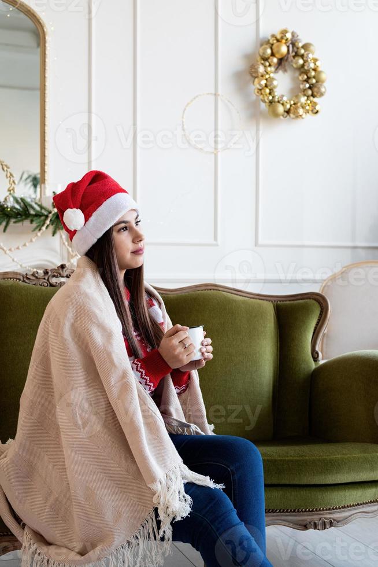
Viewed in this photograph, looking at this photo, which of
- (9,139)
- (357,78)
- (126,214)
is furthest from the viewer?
(357,78)

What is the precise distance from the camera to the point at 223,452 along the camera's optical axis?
4.79 ft

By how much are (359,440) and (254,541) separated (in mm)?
752

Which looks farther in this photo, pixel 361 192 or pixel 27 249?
pixel 361 192

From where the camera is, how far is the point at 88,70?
2834mm

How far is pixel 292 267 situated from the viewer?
3.18 metres

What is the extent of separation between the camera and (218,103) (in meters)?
3.03

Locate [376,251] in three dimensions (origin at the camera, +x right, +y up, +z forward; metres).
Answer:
(1.02, 0.17, 3.32)

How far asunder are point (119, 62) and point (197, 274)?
3.50 ft

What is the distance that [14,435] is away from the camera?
5.99ft

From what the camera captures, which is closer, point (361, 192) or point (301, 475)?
point (301, 475)

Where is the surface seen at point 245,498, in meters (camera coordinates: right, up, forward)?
(0.13, -0.49, 1.41)

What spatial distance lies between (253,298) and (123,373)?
0.98 meters

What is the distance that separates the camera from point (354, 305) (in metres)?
2.94

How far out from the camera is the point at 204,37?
9.88ft

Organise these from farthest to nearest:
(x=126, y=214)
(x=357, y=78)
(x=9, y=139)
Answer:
(x=357, y=78) > (x=9, y=139) > (x=126, y=214)

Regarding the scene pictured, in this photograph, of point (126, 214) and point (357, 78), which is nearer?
point (126, 214)

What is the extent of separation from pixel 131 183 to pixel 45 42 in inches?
28.6

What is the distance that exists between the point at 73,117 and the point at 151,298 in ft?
4.48

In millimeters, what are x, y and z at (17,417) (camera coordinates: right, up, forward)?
(-529, -413, 1895)

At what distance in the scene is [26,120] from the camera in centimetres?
272

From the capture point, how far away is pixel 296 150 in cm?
319

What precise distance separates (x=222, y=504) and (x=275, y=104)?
228cm
